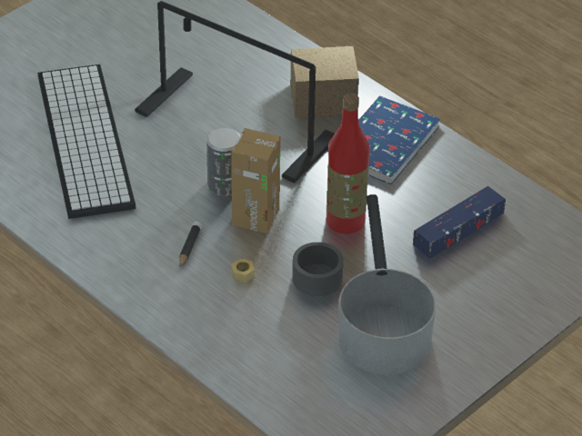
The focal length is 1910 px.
1. Can you tell how far the box near (327,79) is from the camera? Tell me briefly.
Around 3.77 m.
2. Can you tell how far the bottle near (347,172) is from the camera? Tell me briefly.
Around 3.48 m.
3. Can you tell how far the book near (394,136) is from the camera? Tell me briefly.
Around 3.76 m.
4. Can you tell how far the pot near (385,312) is from the camera? Tell me briefly.
Around 3.44 m.
